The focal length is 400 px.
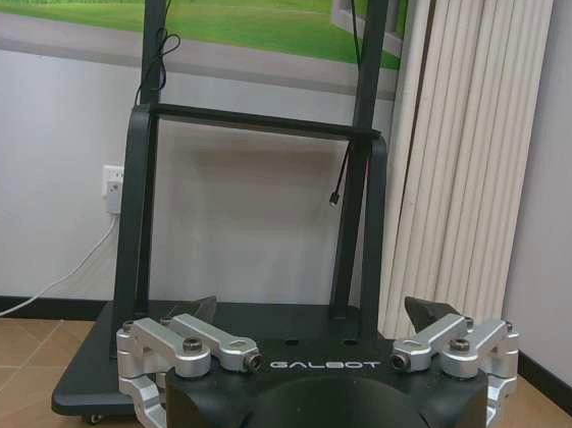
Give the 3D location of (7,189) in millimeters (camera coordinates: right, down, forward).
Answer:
(-716, -65, 1028)

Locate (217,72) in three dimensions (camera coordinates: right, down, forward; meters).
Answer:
(-0.180, -0.371, 1.048)

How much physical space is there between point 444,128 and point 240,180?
0.552 meters

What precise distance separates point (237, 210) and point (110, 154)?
1.185 feet

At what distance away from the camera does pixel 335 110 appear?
1111 mm

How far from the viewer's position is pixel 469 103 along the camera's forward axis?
1.010 meters

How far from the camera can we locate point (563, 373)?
3.099ft

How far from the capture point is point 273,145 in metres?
1.101

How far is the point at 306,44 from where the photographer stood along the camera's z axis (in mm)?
1065

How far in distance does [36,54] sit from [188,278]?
68.5cm

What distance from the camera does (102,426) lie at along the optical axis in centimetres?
72.8

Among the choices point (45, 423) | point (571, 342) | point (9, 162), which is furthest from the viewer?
point (9, 162)

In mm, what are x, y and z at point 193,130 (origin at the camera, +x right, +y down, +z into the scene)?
(-247, -221, 1064)

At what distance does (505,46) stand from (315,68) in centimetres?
48.3

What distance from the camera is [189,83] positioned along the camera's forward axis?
1044 mm

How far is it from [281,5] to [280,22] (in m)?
0.043

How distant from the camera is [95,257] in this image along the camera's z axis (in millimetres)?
1089

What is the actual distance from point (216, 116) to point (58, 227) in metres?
0.592

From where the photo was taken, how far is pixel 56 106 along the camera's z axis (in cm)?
100.7

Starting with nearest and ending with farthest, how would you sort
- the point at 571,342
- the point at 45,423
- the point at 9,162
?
the point at 45,423 → the point at 571,342 → the point at 9,162

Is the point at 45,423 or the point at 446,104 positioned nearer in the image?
the point at 45,423

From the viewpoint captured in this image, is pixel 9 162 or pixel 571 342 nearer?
pixel 571 342
